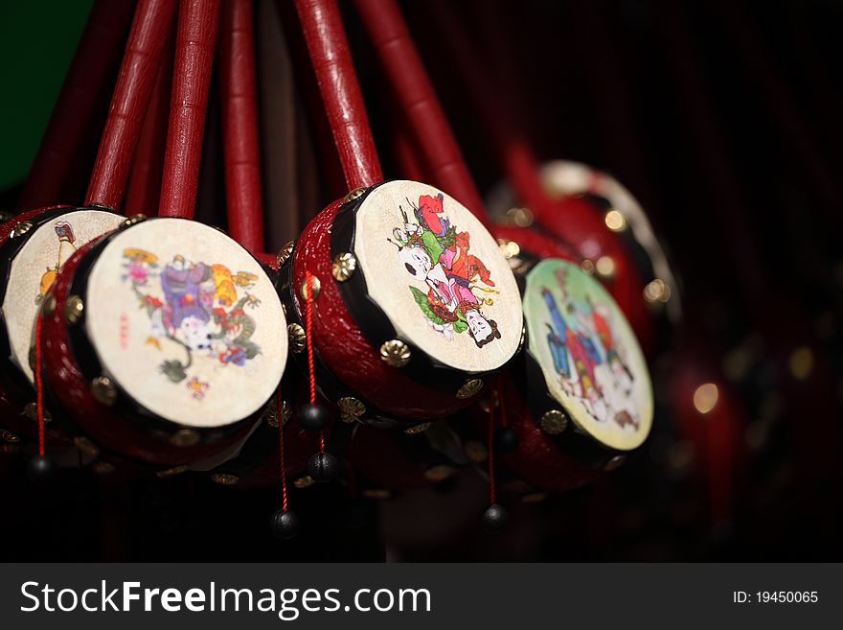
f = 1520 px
depth from camera for the rattle drum at (x=163, y=340)
Use cm. Number only.
=> 45
What's the camera depth reading for the red lacquered drum body at (x=405, y=301), in cm? Number only.
=> 48
Which of the two, pixel (x=411, y=219) or pixel (x=467, y=73), is further from the camera?
=> pixel (x=467, y=73)
Give the 3D distance separating the rattle drum at (x=163, y=340) and the red lacquered drum body at (x=405, y=301). Use cm. Number only.
=> 8
Please report the distance between the lens and pixel (x=325, y=523). Use cm. Number only.
=> 60
Is pixel (x=467, y=422) less than 28 centimeters from the camera?
=> No.
how far between pixel (x=325, y=523) and pixel (x=411, y=219)
Use cm. Number only.
=> 15
I want to know how far pixel (x=467, y=73) is from pixel (x=467, y=422). Use cm. Number only.
=> 23
